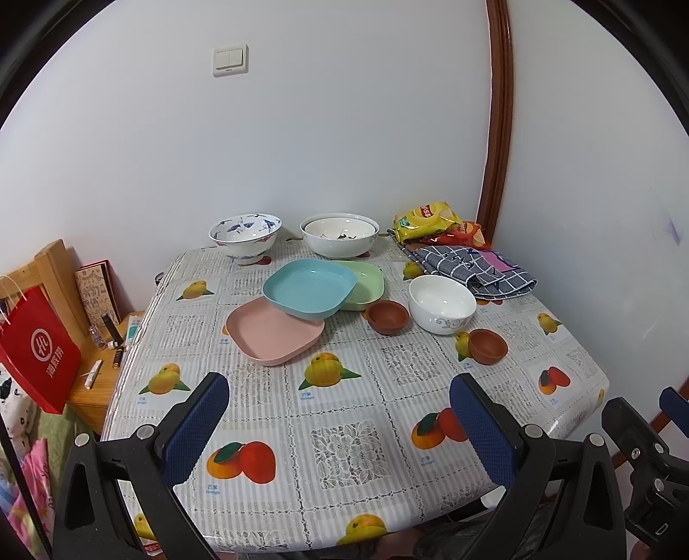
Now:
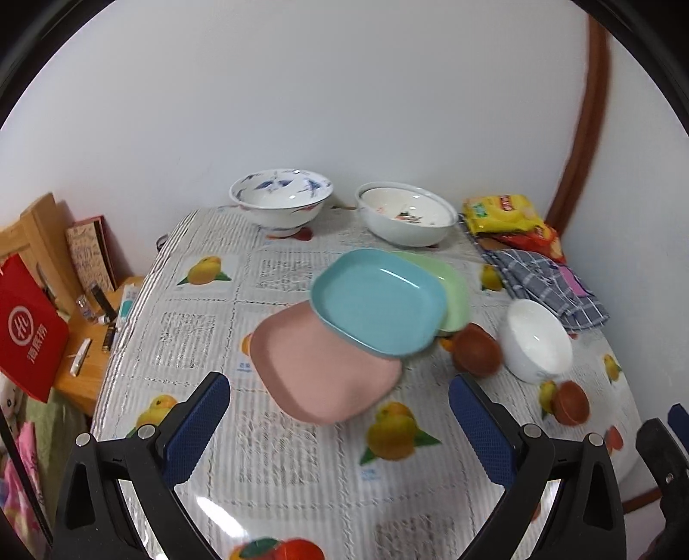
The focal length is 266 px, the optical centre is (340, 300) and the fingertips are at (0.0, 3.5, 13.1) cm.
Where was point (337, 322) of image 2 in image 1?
[280, 301]
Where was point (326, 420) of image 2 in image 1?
[274, 360]
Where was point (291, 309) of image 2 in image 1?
[253, 301]
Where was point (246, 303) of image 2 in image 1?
[225, 305]
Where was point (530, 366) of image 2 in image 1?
[432, 318]
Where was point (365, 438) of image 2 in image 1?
[304, 374]
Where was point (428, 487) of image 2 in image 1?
[351, 405]
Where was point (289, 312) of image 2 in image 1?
[251, 303]
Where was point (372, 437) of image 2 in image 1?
[308, 372]
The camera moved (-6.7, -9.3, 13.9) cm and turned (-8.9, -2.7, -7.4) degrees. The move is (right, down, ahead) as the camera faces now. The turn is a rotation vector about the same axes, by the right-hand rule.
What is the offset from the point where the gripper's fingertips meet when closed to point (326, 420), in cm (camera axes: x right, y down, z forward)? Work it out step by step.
Match in image 1: (274, 360)
Lens distortion: small
Corrected for the turn = (274, 360) rotated by (8.9, 2.7, 7.4) degrees = (284, 310)
Parallax in y = 310 − 420 = -110 px
Pixels from centre = 310 − 300 = 10 px
Depth = (focal length × move down − pixels from centre × move ahead) / parallax = (266 × (-9.3) − 10 × 13.9) / (-110) = (-2473.8 − 139) / (-110) = -2612.8 / (-110) = 23.8 cm
Right of the camera ≈ -1.3 cm
Down from the camera ≈ 11.5 cm
Offset = (right, down, depth) − fingertips = (-1.3, 11.5, 23.8) − (0.0, 3.5, 13.1) = (-1.3, 8.0, 10.7) cm
Between the fingers? no
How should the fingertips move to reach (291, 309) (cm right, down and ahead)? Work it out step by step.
Match in image 1: (253, 301)
Lens distortion: small
Corrected for the turn = (253, 301) rotated by (8.9, 2.7, 7.4) degrees = (269, 249)
Parallax in y = 249 − 309 = -60 px
Pixels from centre = 249 − 300 = -51 px
Depth = (focal length × move down − pixels from centre × move ahead) / parallax = (266 × (-9.3) − (-51) × 13.9) / (-60) = (-2473.8 − (-708.9)) / (-60) = -1764.9 / (-60) = 29.4 cm
Right of the camera = (x − centre x) × depth / focal length = (291 − 340) × 29.4 / 266 = -5.4 cm
Down from the camera = (y − centre y) × depth / focal length = (309 − 300) × 29.4 / 266 = 1.0 cm
Offset = (right, down, depth) − fingertips = (-5.4, 1.0, 29.4) − (0.0, 3.5, 13.1) = (-5.4, -2.5, 16.3) cm
Between the fingers? no
